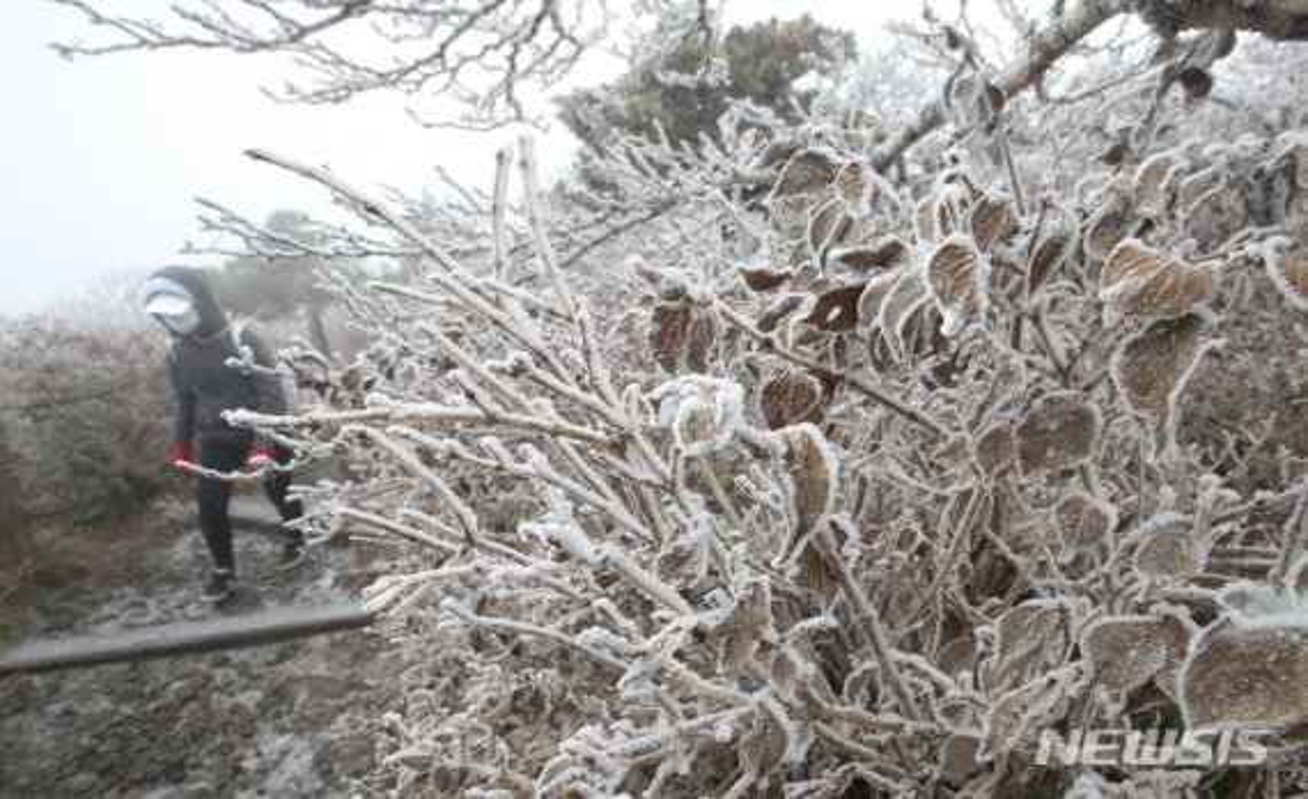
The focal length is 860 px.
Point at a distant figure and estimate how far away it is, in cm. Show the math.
Position in the image: (207, 409)
Endpoints: (184, 267), (230, 593)
Span in the image = √((230 − 184)² + (593 − 267)²) = 329 px
Physical span ≈ 160.7 cm
Depth = focal length × physical span ÷ span in the image = 860 × 160.7 ÷ 329 = 420.1 cm
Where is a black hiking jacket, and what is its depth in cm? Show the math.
Position in the image: (214, 373)
Endpoints: (189, 267), (235, 446)
Span in the image = √((235 − 189)² + (446 − 267)²) = 185 px
Physical span ≈ 90.2 cm
Depth = focal length × physical span ÷ span in the image = 860 × 90.2 ÷ 185 = 419.3 cm
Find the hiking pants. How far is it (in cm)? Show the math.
Position in the image: (223, 499)
Endpoints: (214, 568), (246, 448)
Span in the image = √((246 − 214)² + (568 − 448)²) = 124 px
Physical span ≈ 61.9 cm
Depth = focal length × physical span ÷ span in the image = 860 × 61.9 ÷ 124 = 429.3 cm
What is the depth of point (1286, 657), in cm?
101.9
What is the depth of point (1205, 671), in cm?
103.5
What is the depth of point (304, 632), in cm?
400.9
